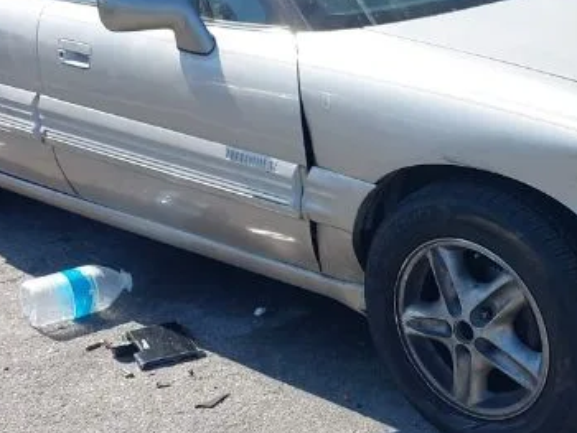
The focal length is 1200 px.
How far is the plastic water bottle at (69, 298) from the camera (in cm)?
404.7
